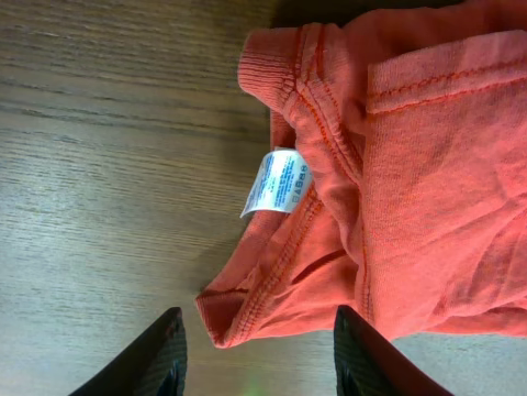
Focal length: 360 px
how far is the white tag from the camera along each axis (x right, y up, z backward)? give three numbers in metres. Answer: [0.010, 0.009, -0.154]
